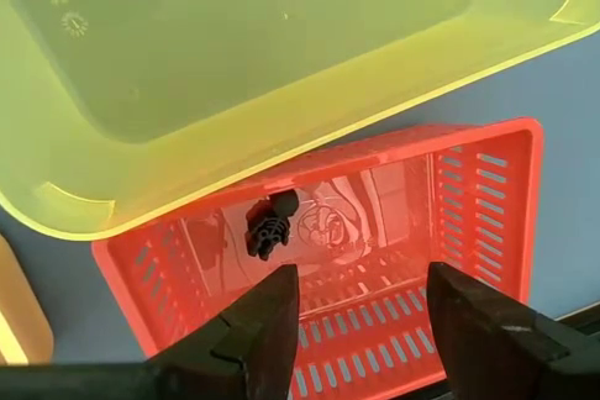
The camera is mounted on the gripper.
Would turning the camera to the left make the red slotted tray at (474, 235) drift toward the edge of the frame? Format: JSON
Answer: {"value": "yes"}
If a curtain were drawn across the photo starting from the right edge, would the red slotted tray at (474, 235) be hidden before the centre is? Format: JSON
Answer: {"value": "yes"}
